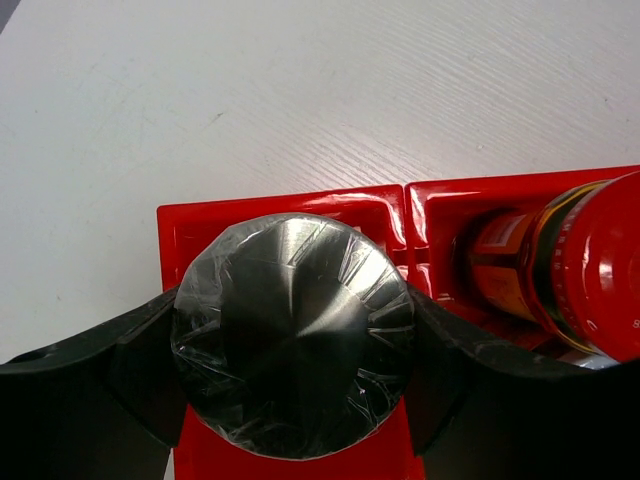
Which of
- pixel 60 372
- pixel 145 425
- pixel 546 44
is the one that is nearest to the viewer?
pixel 60 372

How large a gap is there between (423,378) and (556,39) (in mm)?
264

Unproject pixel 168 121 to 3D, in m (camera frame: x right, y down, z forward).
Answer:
(-0.099, -0.084, 0.270)

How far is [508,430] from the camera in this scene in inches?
2.42

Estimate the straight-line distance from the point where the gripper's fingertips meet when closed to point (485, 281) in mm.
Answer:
106

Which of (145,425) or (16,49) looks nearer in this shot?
(145,425)

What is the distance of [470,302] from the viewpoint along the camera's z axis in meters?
0.25

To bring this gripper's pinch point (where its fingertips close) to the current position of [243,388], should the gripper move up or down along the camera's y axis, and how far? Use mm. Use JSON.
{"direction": "down", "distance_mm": 22}

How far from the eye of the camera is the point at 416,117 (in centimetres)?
26.1

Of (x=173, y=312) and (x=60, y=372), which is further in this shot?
(x=173, y=312)

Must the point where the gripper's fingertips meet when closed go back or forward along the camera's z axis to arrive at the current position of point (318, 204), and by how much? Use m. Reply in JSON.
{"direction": "forward", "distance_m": 0.040}

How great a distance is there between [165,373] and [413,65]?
0.24 meters

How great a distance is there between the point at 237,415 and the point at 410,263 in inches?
4.30

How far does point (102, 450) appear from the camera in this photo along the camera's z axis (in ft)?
0.25

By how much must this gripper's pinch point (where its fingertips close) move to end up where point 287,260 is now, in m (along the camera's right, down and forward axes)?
(-0.001, -0.012, -0.042)

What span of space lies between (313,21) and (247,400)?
0.25 m

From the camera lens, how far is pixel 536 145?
0.26 metres

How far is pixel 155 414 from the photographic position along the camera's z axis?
10.2 cm

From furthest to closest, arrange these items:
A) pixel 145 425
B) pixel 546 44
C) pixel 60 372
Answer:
pixel 546 44, pixel 145 425, pixel 60 372

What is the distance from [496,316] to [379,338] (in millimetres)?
165

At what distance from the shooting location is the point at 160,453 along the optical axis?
0.10 meters

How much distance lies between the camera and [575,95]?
0.26 m

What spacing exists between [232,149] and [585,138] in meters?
0.23

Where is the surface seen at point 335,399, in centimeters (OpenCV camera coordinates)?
(0.6, 4.2, 10.5)

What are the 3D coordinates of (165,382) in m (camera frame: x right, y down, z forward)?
(-0.040, 0.038, 0.107)

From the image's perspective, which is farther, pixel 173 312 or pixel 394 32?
pixel 394 32

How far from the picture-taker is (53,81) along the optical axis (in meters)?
0.27
